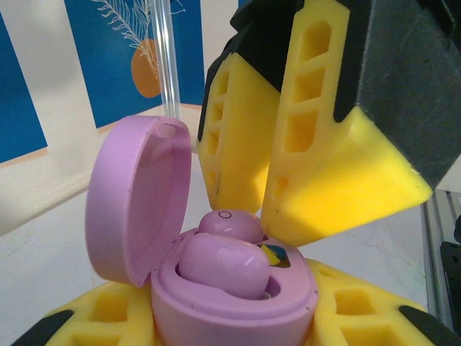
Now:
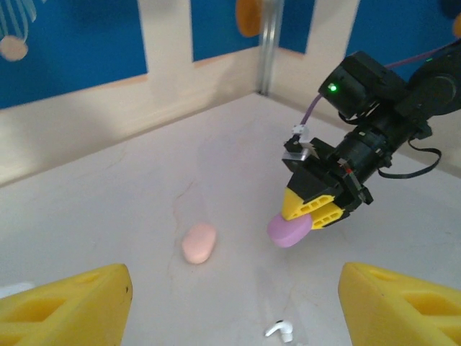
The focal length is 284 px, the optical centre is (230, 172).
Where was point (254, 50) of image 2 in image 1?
[159, 108]
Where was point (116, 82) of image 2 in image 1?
[10, 161]
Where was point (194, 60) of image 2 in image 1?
[97, 126]
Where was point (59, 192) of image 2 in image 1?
out of view
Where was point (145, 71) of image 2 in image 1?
[44, 145]
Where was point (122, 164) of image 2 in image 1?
[28, 247]
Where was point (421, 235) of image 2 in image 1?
[334, 244]
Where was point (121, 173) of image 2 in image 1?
[27, 257]
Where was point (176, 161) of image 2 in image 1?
hidden
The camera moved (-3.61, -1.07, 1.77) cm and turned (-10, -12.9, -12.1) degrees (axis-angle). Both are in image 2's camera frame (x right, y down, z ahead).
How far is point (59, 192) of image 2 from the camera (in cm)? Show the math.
Same point in image 1: out of view, so can't triangulate
Depth ≈ 49.5 cm
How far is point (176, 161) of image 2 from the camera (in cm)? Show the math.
Same point in image 1: hidden, so can't triangulate
Depth ≈ 58.0 cm
